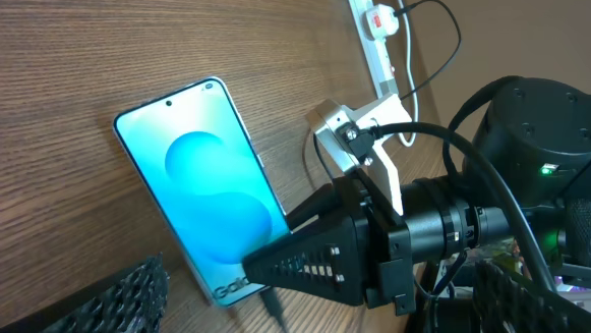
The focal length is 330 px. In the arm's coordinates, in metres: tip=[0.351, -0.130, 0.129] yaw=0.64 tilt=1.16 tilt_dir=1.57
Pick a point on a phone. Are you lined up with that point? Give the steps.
Phone: at (198, 195)
Spot straight below the gripper: (102, 277)
Offset right in the image ≈ 0.029 m
Offset up in the image ≈ 0.048 m
Image right, in the arm's axes = (cos(yaw), sin(yaw)) = (cos(0.64), sin(0.64)) = (0.802, 0.597)
Image up, in the arm's axes = (-sin(yaw), cos(yaw)) = (-0.597, 0.802)
Move = offset right · image right + offset up · image up = 0.029 · (0.802, 0.597) + 0.048 · (-0.597, 0.802) = (-0.005, 0.056) m
New position = tip + move = (0.351, -0.130) + (-0.005, 0.056) = (0.346, -0.074) m
Length of the move = √((-0.005)² + 0.056²) = 0.056 m
Lined up (within 0.02 m)? 0.056 ≥ 0.02, so no
